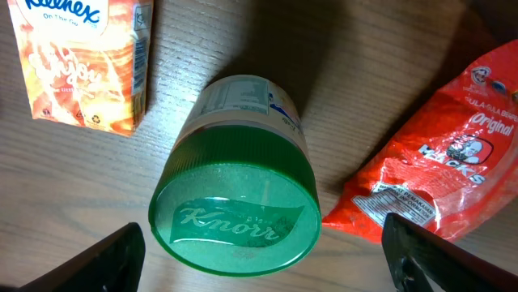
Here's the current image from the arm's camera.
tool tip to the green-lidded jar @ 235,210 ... 1.4 cm.
